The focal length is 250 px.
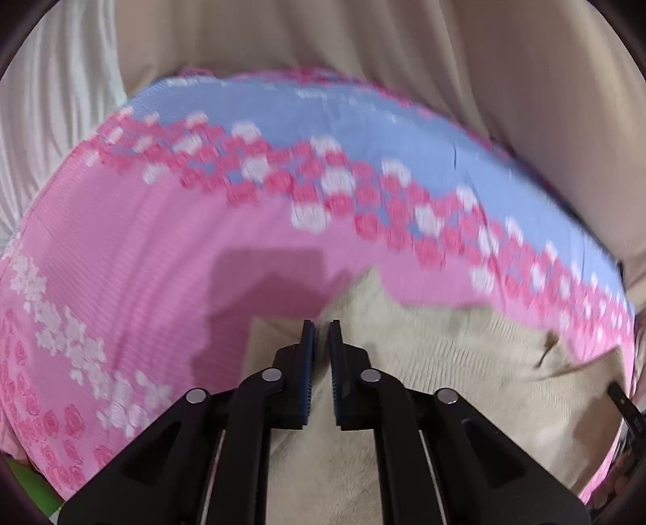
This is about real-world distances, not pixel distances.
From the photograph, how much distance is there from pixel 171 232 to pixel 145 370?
12.3 centimetres

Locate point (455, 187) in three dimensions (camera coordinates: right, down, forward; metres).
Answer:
(0.168, -0.099, 0.276)

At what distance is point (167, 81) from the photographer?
0.31m

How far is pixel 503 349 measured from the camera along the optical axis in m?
0.19

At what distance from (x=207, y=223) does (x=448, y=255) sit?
23.4cm

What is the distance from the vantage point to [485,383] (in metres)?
0.17

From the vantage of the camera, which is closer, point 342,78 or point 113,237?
point 113,237

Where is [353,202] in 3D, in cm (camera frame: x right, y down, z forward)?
(2.9, -6.2, 23.9)

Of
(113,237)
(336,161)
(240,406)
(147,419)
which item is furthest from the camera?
(336,161)

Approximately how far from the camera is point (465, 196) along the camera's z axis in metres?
0.27

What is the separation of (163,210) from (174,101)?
241 mm

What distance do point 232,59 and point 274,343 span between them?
1.725ft

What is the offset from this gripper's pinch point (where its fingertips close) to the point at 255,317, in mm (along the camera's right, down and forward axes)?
(-51, 4, 46)

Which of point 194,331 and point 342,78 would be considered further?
point 342,78

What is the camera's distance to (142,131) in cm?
24.9

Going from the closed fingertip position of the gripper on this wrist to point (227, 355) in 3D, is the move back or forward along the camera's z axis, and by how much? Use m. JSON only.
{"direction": "forward", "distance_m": 0.030}

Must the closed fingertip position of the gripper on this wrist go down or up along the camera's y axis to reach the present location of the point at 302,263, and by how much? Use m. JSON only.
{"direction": "up", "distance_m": 0.036}

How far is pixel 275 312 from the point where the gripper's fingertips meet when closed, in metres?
0.06

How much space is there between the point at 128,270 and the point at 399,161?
316mm

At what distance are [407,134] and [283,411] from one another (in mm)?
356

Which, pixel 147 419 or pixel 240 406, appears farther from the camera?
pixel 147 419

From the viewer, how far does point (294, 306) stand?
18.6 centimetres

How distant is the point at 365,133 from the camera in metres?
0.29

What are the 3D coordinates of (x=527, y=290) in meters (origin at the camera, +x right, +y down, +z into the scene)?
(0.252, 0.032, 0.232)

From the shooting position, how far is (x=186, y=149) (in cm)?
23.9

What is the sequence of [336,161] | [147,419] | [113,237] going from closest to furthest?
[147,419]
[113,237]
[336,161]

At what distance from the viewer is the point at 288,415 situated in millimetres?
65
